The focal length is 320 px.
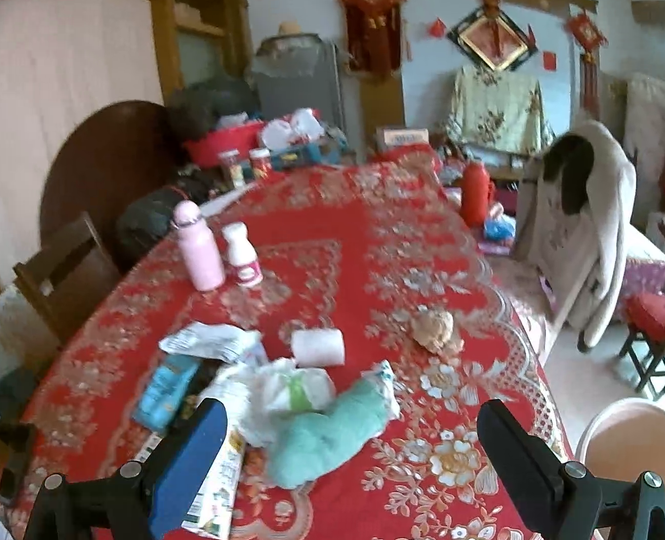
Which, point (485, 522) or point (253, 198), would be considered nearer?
point (485, 522)

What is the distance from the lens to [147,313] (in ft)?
1.738

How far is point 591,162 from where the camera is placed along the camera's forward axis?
1.881ft

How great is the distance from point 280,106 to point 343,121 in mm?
456

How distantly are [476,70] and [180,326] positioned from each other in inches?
113.35

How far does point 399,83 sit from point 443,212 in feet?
7.364

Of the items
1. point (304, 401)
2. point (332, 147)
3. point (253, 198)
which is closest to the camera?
point (304, 401)

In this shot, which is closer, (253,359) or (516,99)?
(253,359)

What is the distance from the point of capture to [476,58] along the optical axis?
2150mm

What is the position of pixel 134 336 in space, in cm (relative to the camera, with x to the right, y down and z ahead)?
(-35.5, 10.6, 47.5)

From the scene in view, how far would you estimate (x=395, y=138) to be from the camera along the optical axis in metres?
0.900

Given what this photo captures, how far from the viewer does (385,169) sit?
0.883 metres

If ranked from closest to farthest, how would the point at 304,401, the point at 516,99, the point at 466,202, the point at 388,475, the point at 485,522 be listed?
1. the point at 485,522
2. the point at 388,475
3. the point at 304,401
4. the point at 466,202
5. the point at 516,99

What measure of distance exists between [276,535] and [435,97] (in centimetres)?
300.3

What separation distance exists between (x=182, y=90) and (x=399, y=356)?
168.8 cm

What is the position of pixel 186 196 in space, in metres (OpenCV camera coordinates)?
(-0.600, -0.318, 1.194)

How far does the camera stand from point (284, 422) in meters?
0.281

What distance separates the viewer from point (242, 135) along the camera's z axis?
4.539ft

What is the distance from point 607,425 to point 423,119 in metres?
2.784

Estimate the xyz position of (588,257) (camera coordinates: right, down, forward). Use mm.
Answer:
(644, -58, 609)

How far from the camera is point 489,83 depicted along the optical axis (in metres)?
2.172

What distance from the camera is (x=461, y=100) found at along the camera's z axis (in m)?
2.277
